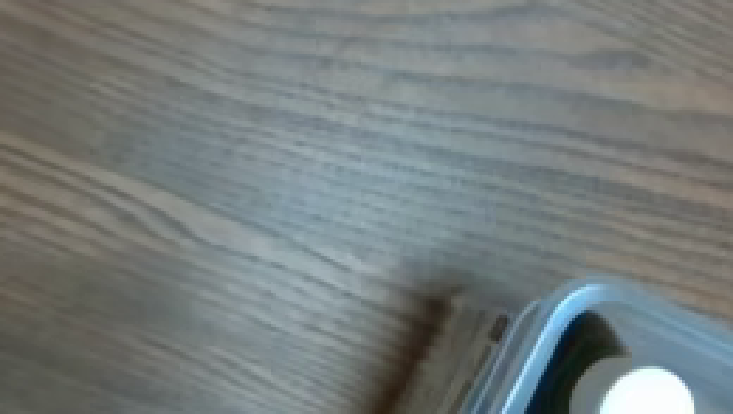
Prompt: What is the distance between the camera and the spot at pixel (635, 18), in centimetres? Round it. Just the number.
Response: 39

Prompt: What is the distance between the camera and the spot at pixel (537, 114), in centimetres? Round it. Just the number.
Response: 38

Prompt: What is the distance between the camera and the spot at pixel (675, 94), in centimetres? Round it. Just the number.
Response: 40

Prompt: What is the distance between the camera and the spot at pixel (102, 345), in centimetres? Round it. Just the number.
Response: 34

